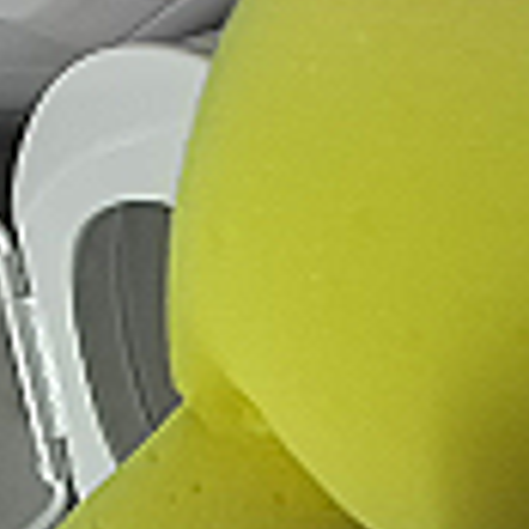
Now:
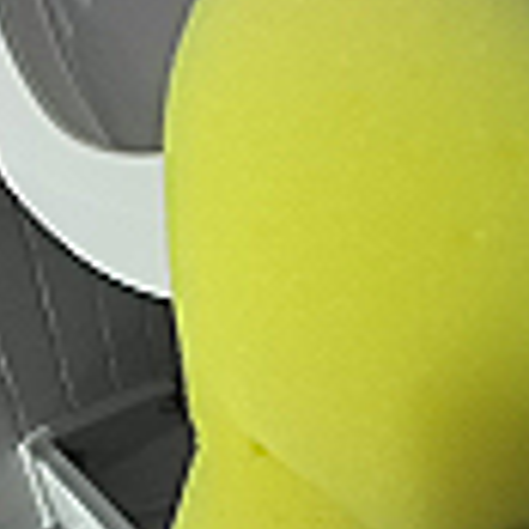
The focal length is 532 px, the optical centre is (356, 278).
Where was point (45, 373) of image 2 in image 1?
out of view
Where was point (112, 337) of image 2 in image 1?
out of view
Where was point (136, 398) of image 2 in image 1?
out of view
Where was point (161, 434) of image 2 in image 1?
out of view
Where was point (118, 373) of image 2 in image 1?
out of view
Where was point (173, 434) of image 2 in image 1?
out of view
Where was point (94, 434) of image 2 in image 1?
out of view
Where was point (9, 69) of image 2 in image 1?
[94, 436]
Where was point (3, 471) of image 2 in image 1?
out of view
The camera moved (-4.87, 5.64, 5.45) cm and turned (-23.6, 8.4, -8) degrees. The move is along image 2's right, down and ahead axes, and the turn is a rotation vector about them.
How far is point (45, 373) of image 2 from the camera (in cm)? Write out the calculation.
Match in image 1: out of view, so can't triangulate
Depth by eye ≈ 87.6 cm
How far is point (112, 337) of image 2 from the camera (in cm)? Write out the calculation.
Match in image 1: out of view, so can't triangulate
Depth by eye ≈ 95.5 cm
